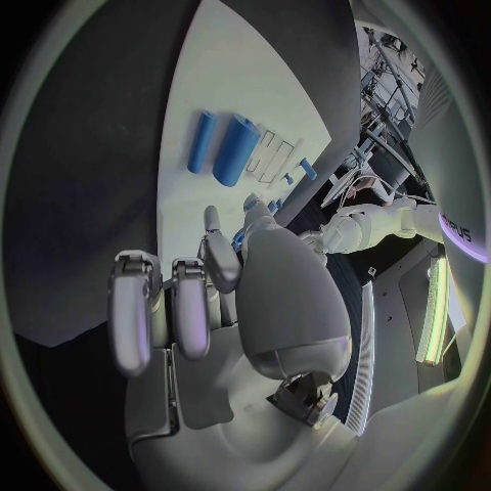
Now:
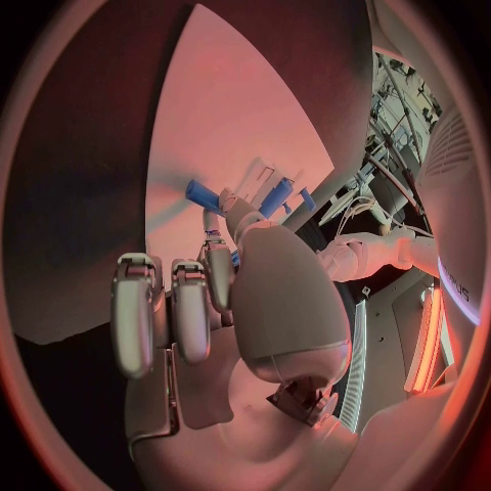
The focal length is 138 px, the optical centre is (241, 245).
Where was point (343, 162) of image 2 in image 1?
[340, 133]
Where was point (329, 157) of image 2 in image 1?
[326, 128]
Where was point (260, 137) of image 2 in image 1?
[262, 105]
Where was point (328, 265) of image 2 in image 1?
[332, 236]
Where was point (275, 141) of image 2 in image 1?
[275, 109]
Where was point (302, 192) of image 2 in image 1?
[302, 163]
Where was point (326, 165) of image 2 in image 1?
[324, 136]
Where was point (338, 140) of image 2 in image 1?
[332, 111]
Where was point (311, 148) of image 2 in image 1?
[308, 118]
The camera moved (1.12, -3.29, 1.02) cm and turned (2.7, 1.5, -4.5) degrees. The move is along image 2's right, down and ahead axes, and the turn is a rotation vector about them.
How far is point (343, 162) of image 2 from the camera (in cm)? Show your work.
In image 1: (340, 133)
Lens distortion: too large to triangulate
Depth by eye: about 30.4 cm
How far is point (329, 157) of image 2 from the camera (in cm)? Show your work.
In image 1: (326, 128)
Lens distortion: too large to triangulate
Depth by eye: about 23.6 cm
